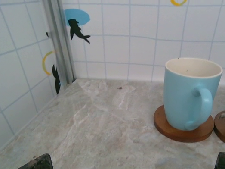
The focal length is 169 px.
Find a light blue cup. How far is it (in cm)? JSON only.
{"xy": [191, 92], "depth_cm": 22.9}
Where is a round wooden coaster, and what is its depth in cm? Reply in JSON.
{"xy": [182, 135], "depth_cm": 27.9}
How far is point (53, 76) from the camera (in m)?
0.482
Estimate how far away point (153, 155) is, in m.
0.259
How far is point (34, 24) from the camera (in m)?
0.392
